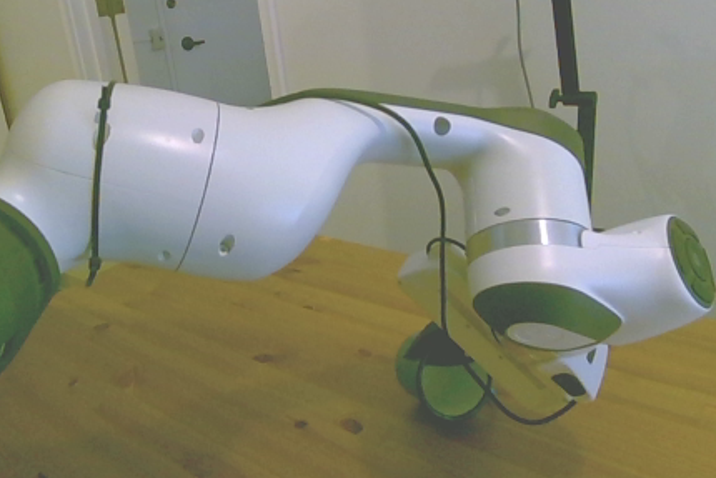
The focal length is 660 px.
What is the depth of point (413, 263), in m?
0.631
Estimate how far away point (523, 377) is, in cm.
62.5
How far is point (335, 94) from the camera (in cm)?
45.4
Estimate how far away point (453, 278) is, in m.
0.597
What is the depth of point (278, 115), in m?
0.408
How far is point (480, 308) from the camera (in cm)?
47.0
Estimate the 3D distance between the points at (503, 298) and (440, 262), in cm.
14.9
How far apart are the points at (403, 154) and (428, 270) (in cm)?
16.2
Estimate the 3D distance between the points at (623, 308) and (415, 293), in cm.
21.5
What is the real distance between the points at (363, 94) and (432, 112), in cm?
5.6
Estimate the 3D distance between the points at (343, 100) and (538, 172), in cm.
15.6
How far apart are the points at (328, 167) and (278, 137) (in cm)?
3.7
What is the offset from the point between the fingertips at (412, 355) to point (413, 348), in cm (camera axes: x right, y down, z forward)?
-0.2, -1.6, -2.9
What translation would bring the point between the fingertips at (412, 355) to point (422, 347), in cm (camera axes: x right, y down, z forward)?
0.5, -2.1, -3.9
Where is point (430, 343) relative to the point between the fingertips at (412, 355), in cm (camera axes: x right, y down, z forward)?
1.2, -2.8, -5.0
